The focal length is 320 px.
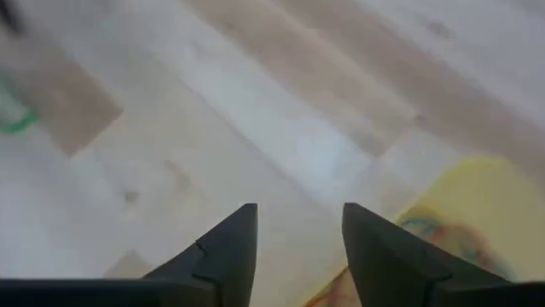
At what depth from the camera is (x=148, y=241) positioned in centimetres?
19.2

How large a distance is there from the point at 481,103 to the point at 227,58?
17.0cm

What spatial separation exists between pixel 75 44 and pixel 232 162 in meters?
0.154

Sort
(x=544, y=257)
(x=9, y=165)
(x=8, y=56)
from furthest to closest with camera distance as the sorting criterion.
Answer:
(x=8, y=56) > (x=9, y=165) > (x=544, y=257)

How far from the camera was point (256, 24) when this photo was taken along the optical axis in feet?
0.763

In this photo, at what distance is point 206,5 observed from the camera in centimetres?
24.1

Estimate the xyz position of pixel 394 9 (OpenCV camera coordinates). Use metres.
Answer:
(0.087, -0.102, 0.229)

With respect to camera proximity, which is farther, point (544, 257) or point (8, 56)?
point (8, 56)

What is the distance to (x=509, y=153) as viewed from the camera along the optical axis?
19.3 cm

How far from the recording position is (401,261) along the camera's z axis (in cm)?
6.8

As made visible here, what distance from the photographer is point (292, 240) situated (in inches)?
7.37

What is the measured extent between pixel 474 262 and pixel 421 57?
0.433 ft

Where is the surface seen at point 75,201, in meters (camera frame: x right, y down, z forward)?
(-0.127, 0.031, 0.203)

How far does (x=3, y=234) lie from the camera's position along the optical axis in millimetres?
199

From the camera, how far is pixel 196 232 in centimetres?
19.2

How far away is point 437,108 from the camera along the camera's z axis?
205 millimetres

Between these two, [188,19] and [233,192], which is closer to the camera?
[233,192]

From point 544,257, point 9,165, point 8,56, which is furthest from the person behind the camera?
point 8,56

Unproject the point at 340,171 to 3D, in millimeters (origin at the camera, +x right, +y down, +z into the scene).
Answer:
(42, 11, 197)

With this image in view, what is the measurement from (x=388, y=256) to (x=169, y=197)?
0.156 m

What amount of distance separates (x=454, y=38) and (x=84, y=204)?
0.268 metres

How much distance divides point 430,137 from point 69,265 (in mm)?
236
